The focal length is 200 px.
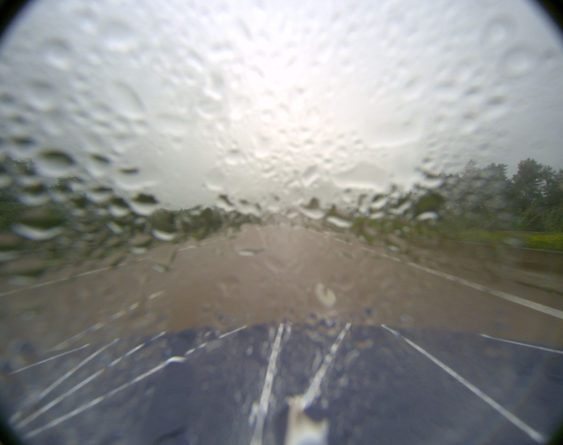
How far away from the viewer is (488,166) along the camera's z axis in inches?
2246

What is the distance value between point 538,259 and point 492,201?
65.9 meters

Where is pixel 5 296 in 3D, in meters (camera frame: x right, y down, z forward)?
(-7.03, 1.81, 5.02)

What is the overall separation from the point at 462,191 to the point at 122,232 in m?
92.2

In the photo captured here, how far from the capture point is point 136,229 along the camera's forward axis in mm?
47010

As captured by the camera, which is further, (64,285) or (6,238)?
(6,238)

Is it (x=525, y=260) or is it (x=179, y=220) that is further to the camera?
(x=179, y=220)

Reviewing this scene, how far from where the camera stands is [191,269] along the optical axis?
24.6 ft

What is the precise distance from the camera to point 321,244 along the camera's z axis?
45.7 ft

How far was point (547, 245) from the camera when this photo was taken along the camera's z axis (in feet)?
14.6

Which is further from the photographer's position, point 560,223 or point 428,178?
point 428,178

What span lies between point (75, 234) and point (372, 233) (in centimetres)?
4763

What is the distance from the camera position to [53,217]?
34.5m

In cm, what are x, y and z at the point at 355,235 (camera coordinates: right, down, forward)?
(576, 85, 1563)

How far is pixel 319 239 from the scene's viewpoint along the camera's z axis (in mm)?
17602

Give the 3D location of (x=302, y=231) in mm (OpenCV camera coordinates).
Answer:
(391, 138, 3925)

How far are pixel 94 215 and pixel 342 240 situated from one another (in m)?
51.0

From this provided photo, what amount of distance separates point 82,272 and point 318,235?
19.4 m

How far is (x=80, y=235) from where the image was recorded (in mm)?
35468

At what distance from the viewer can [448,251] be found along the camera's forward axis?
6.58 meters

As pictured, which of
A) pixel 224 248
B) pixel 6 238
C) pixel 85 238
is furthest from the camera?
pixel 85 238

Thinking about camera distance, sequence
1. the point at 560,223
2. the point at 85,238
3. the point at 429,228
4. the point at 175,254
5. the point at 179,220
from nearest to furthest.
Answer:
the point at 560,223 < the point at 429,228 < the point at 175,254 < the point at 85,238 < the point at 179,220

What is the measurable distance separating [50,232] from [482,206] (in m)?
90.8
